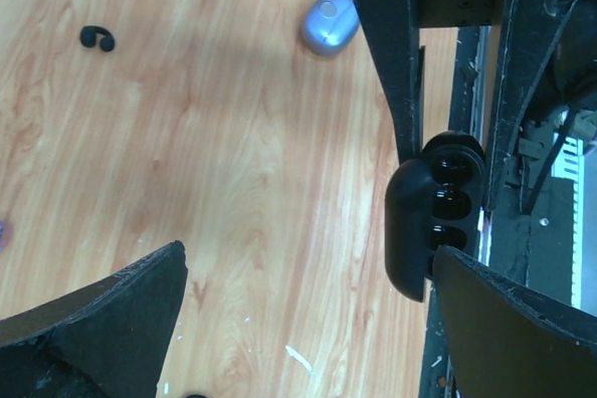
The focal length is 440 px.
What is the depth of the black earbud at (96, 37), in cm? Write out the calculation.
True size ~ 2.7 cm
Edges: (80, 34), (114, 41)
Size in pixels = sqrt((114 - 80)**2 + (41 - 34)**2) = 35 px
Depth = focal length * true size / size in pixels = 440 * 2.7 / 35 = 33.9 cm
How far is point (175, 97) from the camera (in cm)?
37.5
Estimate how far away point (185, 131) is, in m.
0.372
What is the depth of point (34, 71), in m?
0.350
